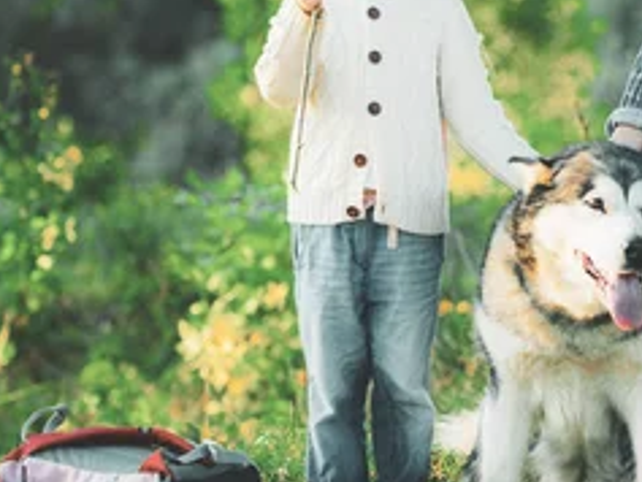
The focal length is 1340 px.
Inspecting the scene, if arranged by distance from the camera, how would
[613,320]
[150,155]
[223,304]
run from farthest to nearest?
[150,155], [223,304], [613,320]

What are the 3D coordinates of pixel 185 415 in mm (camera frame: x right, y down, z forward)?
(-554, 718, 5674)

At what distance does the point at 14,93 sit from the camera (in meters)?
5.76

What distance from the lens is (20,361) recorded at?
22.4 ft

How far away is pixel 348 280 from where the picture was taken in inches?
128

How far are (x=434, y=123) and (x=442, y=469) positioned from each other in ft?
3.75

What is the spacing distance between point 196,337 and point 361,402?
1.69 meters

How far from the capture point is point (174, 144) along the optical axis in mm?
19594

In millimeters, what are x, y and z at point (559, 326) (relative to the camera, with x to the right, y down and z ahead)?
(560, 201, 3143)

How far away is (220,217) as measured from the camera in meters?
5.44

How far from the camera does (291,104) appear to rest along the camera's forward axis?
10.8 ft

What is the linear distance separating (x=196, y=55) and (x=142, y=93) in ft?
3.32

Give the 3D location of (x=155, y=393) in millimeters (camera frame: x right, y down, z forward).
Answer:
(-715, 664, 6002)

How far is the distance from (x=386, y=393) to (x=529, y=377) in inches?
14.4

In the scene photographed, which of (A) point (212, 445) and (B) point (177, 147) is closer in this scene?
(A) point (212, 445)

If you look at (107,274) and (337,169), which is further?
(107,274)

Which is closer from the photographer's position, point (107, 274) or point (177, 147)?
point (107, 274)

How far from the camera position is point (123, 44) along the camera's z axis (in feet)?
67.0

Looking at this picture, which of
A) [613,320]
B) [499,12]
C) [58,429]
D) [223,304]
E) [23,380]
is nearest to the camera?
[613,320]

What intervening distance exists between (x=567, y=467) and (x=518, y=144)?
32.4 inches

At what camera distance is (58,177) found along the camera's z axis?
5637 millimetres

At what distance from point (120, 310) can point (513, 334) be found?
431cm

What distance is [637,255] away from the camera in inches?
114
